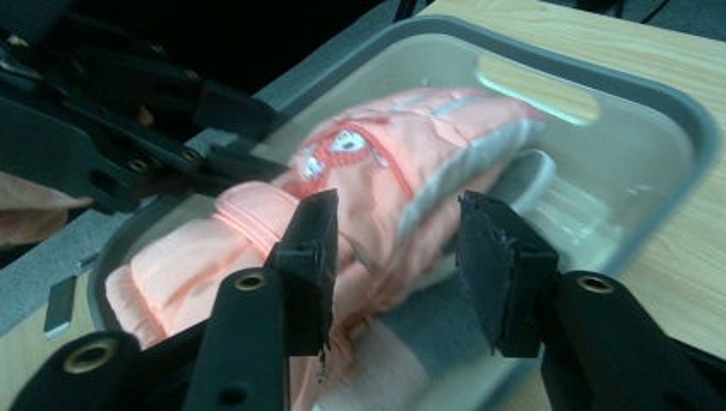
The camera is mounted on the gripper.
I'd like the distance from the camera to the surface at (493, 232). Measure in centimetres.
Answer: Approx. 8.1 centimetres
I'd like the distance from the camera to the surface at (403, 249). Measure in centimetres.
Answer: Approx. 15.8 centimetres
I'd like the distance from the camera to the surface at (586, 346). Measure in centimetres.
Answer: Approx. 5.5 centimetres
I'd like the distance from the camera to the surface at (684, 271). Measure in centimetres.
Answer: Approx. 20.4 centimetres
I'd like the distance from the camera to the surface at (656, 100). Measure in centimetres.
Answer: Approx. 17.0 centimetres
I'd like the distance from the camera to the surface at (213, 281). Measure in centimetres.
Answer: Approx. 12.5 centimetres
